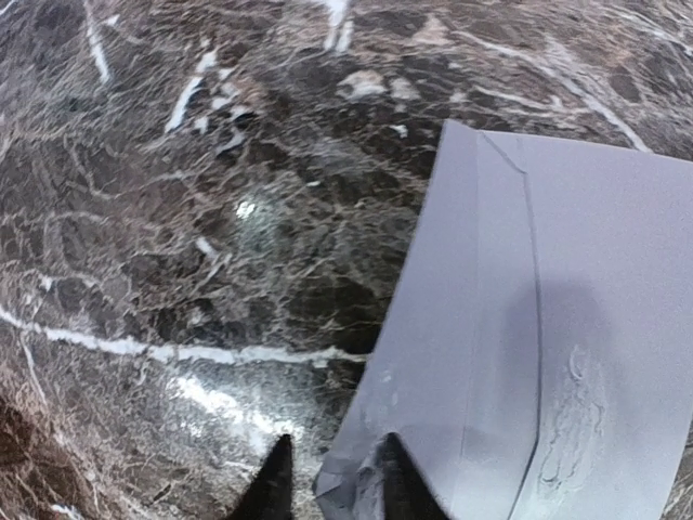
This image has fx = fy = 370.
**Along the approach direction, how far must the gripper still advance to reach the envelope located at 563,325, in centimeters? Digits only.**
2.8

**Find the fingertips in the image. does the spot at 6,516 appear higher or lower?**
lower

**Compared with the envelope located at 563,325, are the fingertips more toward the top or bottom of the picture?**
bottom

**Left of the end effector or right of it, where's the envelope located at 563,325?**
right

